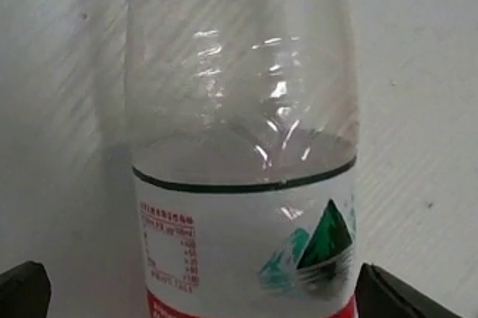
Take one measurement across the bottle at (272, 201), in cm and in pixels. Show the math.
Real span ≈ 5.7 cm
Edges: (137, 201), (353, 201)
Span in the image = 353 - 137 = 216 px
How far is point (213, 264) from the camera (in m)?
0.144
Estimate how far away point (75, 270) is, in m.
0.193
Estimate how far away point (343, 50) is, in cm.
20.0
